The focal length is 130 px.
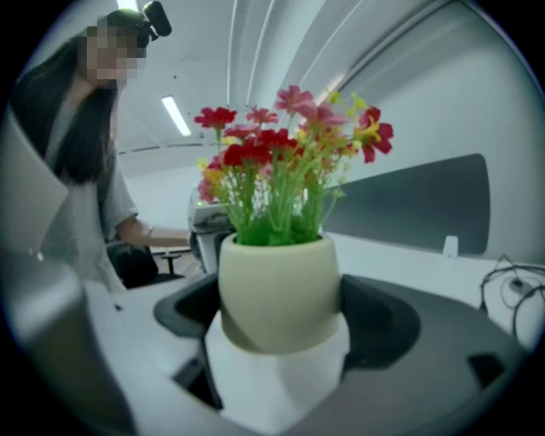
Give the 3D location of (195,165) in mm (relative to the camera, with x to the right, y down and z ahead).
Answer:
(-2432, -1574, 3501)

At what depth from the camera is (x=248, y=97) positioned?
3.288 ft

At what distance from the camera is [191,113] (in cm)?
217.7

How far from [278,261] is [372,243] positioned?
54.2cm

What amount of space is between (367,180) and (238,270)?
541mm

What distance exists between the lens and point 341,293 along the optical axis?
0.069 meters

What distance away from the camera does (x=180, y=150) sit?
338.2 cm

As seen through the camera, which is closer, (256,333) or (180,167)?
(256,333)

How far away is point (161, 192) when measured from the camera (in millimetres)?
3112

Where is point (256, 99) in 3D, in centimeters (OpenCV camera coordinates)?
(-16.8, -117.7, 102.5)

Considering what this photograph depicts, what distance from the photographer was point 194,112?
7.164 feet

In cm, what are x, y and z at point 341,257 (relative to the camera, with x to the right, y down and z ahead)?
(31.6, 19.5, 54.7)

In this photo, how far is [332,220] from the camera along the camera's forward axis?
648mm

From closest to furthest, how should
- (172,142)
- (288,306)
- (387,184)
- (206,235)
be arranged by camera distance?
1. (288,306)
2. (206,235)
3. (387,184)
4. (172,142)

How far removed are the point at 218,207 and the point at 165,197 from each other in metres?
4.335

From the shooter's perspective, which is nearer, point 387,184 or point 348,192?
point 387,184

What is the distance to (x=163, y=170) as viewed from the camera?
3.175 metres

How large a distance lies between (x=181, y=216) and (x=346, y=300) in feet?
13.824

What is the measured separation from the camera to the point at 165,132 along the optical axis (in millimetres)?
2547

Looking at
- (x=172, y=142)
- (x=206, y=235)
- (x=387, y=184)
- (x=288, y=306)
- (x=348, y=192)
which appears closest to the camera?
(x=288, y=306)

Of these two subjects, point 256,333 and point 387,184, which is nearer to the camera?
point 256,333

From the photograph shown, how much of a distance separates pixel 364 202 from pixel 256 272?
1.796ft

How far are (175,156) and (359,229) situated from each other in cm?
491.5
